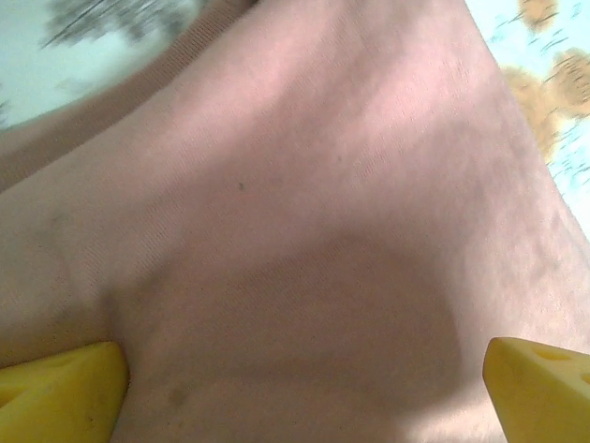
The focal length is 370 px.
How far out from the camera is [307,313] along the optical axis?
0.107 metres

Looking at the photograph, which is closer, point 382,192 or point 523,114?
point 382,192

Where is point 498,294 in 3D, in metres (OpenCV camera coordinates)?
(0.072, 0.026, 0.127)

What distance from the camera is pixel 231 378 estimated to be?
0.101m

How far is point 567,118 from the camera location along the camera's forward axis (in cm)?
15.3

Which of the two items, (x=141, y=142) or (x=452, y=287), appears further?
(x=452, y=287)

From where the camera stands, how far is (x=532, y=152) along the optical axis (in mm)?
141

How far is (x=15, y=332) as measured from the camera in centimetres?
8.7

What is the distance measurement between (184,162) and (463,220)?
94mm

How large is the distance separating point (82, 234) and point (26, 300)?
0.065ft

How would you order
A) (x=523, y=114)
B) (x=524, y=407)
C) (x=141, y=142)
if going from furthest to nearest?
(x=523, y=114) → (x=141, y=142) → (x=524, y=407)

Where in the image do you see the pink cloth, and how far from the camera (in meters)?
(302, 214), 0.111 meters

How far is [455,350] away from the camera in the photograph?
0.118 m

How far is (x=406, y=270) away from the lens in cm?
11.8

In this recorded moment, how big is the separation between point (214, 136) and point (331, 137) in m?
0.036

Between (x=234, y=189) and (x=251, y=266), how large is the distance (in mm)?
23

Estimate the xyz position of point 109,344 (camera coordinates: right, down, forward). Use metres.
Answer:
(-0.046, 0.030, 0.090)

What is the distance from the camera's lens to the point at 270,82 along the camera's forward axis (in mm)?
110
